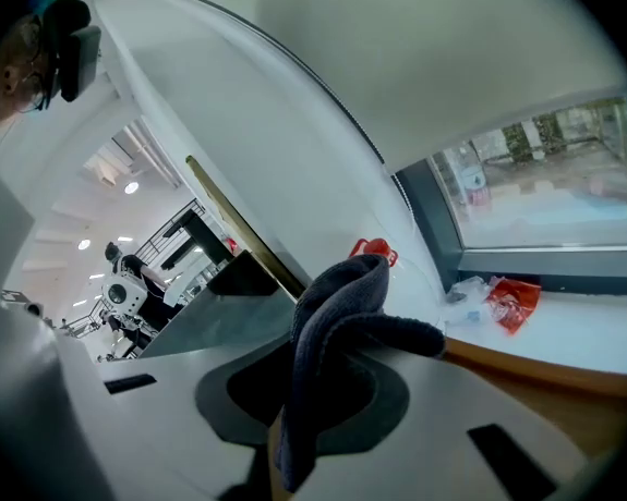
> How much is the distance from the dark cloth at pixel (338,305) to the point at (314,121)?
Approximately 0.270 meters.
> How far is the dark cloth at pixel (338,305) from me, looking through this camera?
Approximately 0.081 meters.
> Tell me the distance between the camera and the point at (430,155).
Approximately 0.176 meters.
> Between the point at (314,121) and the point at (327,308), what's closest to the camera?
The point at (327,308).
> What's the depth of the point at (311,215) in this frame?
Approximately 0.216 meters.
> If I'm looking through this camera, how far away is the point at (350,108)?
Approximately 0.206 meters.
